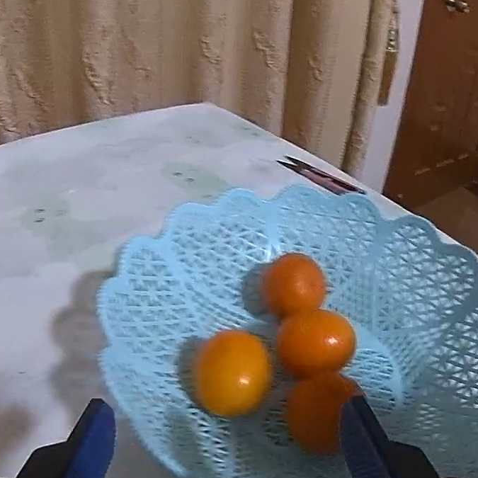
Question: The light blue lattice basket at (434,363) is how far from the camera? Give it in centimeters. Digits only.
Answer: 22.7

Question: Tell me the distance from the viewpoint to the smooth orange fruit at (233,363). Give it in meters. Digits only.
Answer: 0.196

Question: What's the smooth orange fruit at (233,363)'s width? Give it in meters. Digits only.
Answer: 0.036

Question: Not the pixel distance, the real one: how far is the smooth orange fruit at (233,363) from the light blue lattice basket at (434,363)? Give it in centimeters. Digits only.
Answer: 12.0

